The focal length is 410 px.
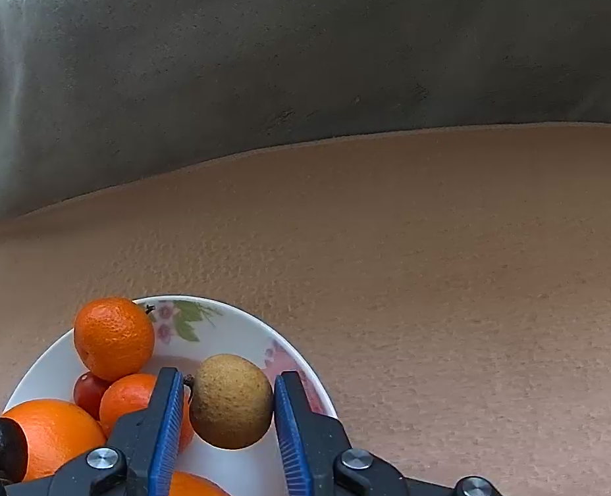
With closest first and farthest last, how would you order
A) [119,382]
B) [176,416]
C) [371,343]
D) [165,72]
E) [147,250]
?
1. [176,416]
2. [119,382]
3. [371,343]
4. [165,72]
5. [147,250]

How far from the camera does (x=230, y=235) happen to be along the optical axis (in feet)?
0.76

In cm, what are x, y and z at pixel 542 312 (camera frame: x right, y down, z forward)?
(11.0, 2.6, 16.2)

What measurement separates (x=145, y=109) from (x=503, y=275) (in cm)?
21.3

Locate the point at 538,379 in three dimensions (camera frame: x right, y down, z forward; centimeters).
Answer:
(10.2, 5.1, 14.5)

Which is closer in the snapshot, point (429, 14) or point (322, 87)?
point (429, 14)

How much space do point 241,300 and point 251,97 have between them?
115 mm

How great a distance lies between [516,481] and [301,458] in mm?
102

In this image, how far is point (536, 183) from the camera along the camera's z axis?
20.0 centimetres

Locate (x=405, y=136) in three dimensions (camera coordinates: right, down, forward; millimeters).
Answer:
(63, -68, 238)

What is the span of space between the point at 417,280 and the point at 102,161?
0.689 ft

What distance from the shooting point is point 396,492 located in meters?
0.07

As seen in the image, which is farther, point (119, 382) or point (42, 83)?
point (42, 83)

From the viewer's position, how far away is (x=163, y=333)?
17.6 centimetres

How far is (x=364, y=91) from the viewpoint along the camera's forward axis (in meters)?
0.22

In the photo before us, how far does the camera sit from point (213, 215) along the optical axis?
244 millimetres

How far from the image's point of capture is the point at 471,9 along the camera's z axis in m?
0.17

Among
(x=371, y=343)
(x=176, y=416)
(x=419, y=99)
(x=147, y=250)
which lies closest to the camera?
(x=176, y=416)

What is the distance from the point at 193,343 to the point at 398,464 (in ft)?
0.33

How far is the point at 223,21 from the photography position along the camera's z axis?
7.12 inches

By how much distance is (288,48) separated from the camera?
0.20 meters

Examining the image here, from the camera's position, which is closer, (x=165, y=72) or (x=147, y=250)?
(x=165, y=72)

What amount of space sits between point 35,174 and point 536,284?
1.058 feet
